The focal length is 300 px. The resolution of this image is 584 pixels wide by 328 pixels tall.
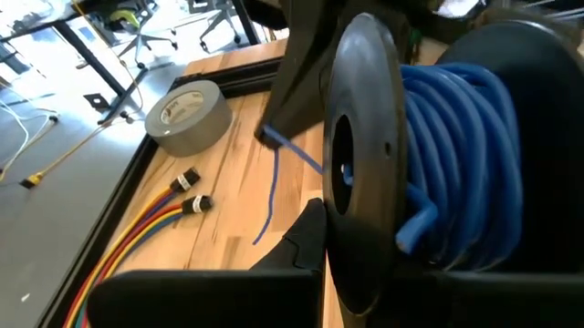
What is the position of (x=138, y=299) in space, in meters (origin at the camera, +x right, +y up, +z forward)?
(-0.018, -0.016, 0.035)

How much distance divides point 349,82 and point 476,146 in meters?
0.037

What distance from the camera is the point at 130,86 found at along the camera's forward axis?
2.790 meters

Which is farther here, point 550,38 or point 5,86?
point 5,86

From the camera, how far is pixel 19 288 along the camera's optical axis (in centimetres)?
151.6

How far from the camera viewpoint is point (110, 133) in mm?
2325

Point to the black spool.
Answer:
(366,164)

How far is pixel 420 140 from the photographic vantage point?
0.076 metres

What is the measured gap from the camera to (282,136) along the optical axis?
14.6 centimetres

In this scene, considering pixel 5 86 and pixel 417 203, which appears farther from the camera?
pixel 5 86

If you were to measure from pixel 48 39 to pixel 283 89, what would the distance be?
14.378 feet

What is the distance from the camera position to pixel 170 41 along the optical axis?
3116 millimetres

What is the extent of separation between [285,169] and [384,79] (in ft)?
1.097

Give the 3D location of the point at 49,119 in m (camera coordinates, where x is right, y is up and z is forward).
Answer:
(-2.421, 0.467, 2.886)

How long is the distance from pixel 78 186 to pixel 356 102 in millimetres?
2397

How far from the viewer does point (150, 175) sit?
1.567 ft

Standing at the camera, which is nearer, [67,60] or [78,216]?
[78,216]

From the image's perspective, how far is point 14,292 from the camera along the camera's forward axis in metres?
1.507
